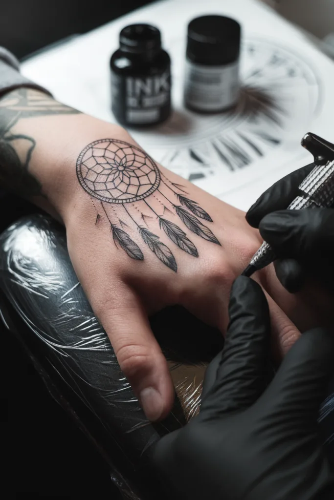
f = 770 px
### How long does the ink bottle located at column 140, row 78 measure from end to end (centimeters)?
around 8.2 centimetres

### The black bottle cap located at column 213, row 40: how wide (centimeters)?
About 4.3 centimetres, judging by the image.

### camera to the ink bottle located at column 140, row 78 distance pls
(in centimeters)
61.4 centimetres, roughly.

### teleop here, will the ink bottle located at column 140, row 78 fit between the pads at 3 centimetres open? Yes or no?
No

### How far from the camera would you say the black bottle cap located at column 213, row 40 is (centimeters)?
61.8 centimetres or so.

